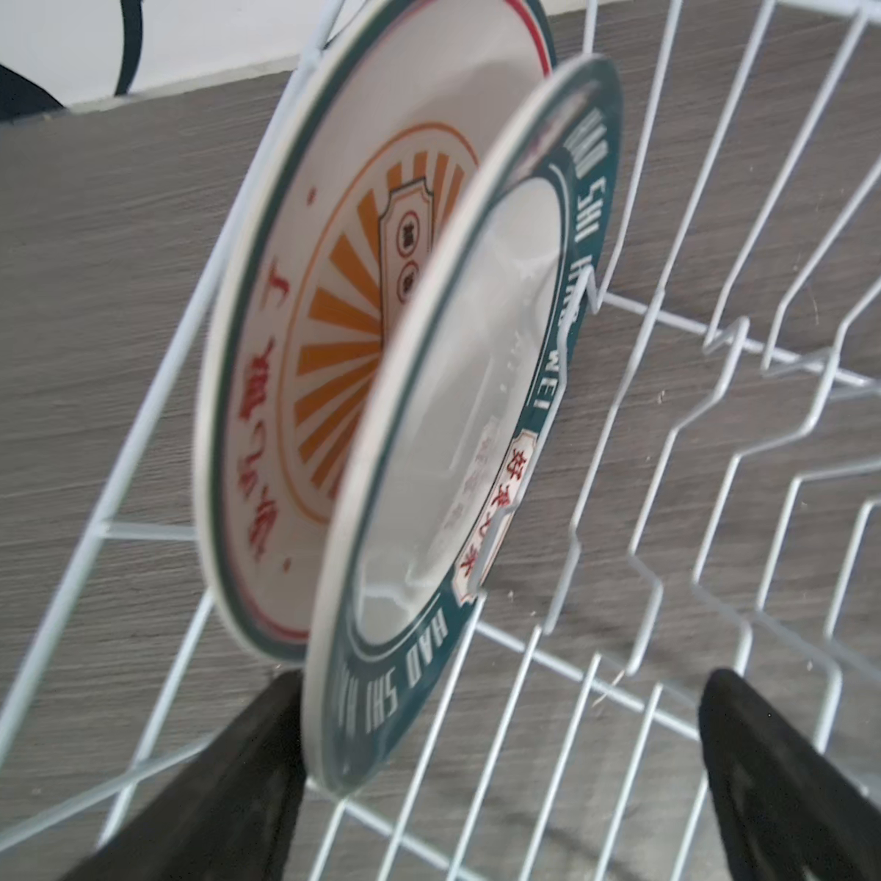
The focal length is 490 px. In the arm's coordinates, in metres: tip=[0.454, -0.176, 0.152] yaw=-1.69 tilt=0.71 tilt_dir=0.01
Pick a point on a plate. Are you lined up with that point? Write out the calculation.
Plate: pixel (422, 81)
Going straight down, the gripper lands at: (528, 614)
Error right in the image ≈ -0.012 m
Error up in the image ≈ 0.112 m
Image right, in the arm's axes = (cos(yaw), sin(yaw)) = (cos(-1.69), sin(-1.69)) = (-0.119, -0.993)
Image up, in the arm's axes = (-sin(yaw), cos(yaw)) = (0.993, -0.119)
Move = error right × image right + error up × image up = -0.012 × (-0.119, -0.993) + 0.112 × (0.993, -0.119) = (0.113, -0.001) m
New position = tip + move = (0.454, -0.176) + (0.113, -0.001) = (0.567, -0.177) m
Distance to move = √(0.113² + (-0.001)²) = 0.113 m
Lined up (within 0.02 m)? 0.113 ≥ 0.02, so no
